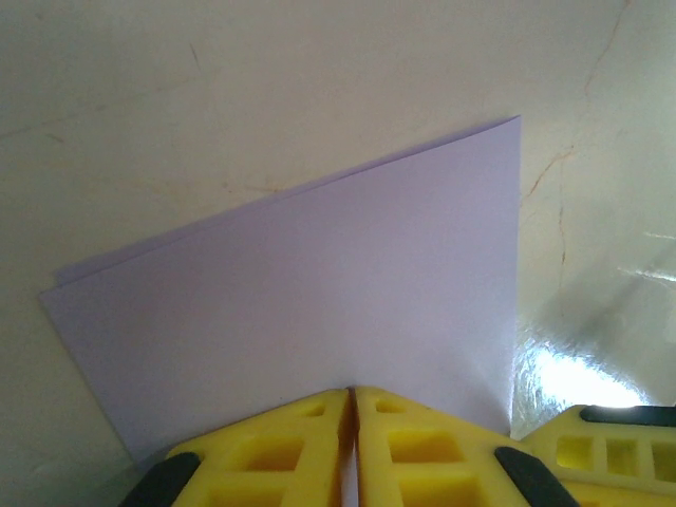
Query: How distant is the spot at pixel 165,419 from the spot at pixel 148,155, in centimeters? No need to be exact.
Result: approx. 4 cm
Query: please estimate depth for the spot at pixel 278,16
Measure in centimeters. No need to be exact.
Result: approx. 6 cm
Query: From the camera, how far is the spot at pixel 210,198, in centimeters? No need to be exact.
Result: approx. 6 cm
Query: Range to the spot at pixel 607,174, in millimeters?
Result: approx. 137 mm
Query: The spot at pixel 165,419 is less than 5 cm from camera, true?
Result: nope
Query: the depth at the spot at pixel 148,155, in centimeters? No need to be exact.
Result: approx. 6 cm
